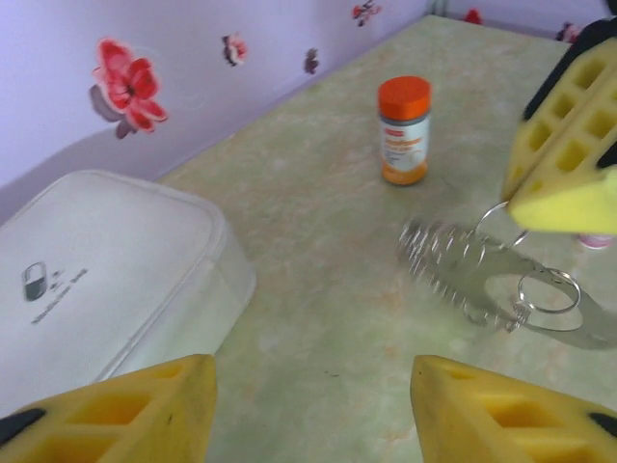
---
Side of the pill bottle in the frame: right.
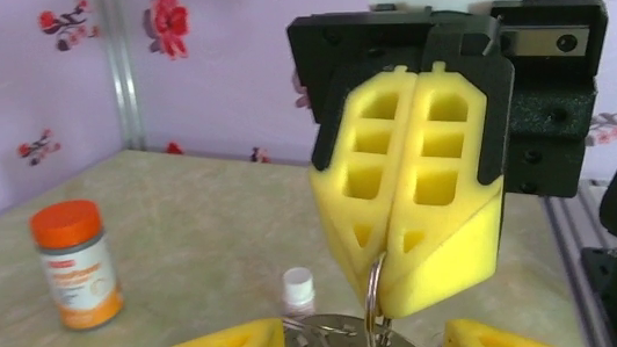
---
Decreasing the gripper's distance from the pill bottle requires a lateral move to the left.
